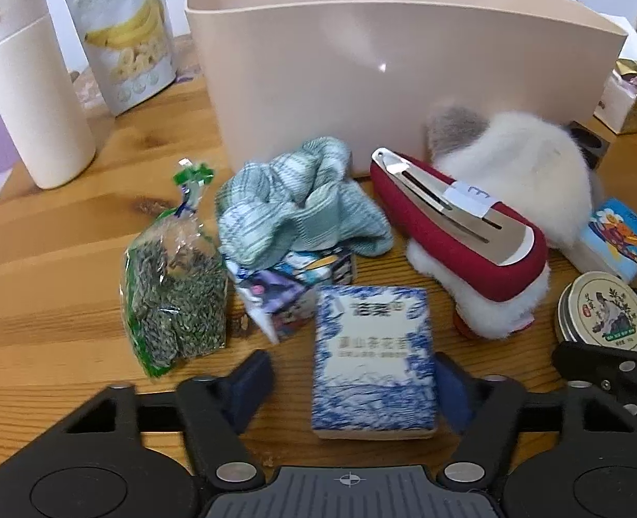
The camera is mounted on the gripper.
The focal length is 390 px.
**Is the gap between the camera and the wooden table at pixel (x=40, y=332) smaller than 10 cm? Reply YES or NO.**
NO

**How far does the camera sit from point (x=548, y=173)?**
18.5 cm

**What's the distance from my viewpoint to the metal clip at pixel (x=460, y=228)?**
16.6 cm

